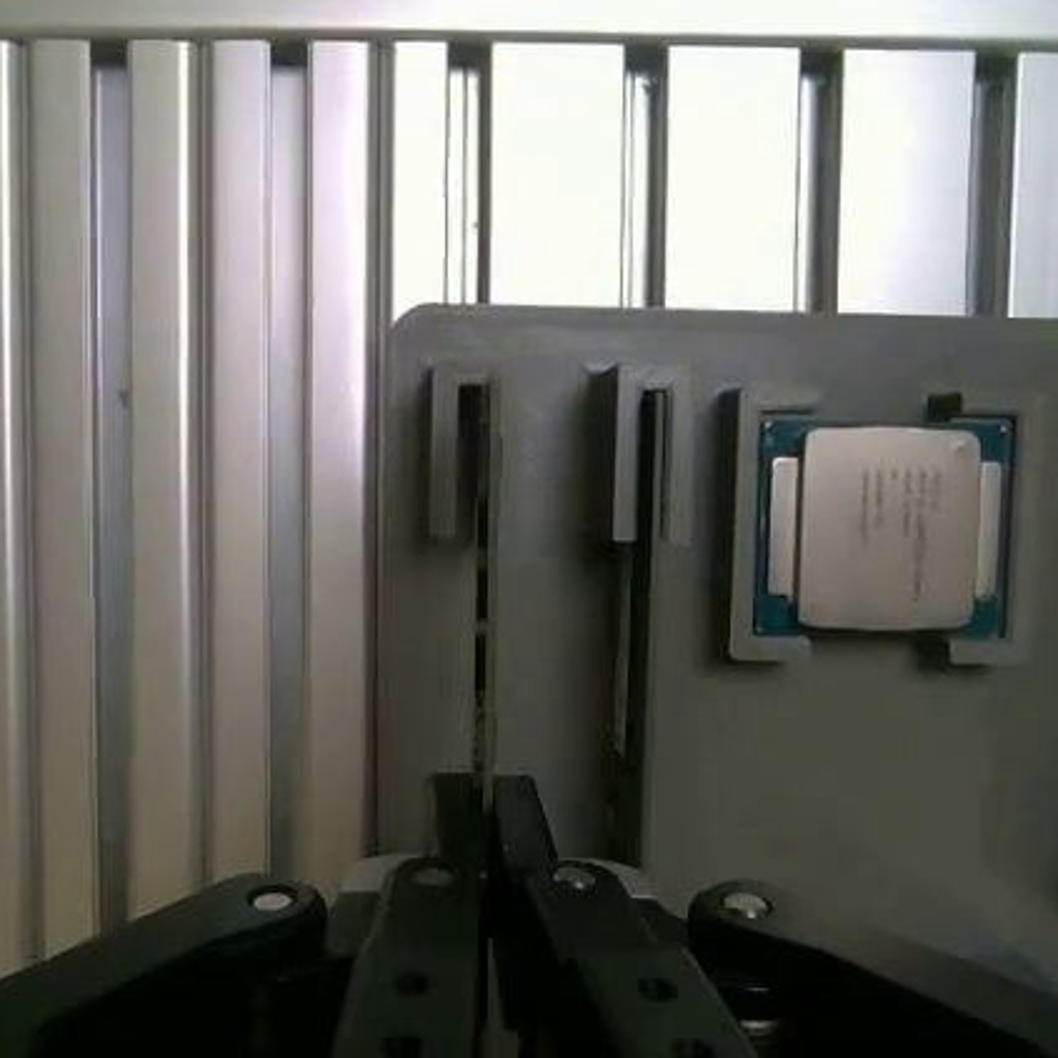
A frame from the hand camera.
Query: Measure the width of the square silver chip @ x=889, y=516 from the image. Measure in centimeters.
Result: About 3.7 cm, judging by the image.
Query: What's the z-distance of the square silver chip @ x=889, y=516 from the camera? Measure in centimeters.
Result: I'd estimate 20.2 cm.
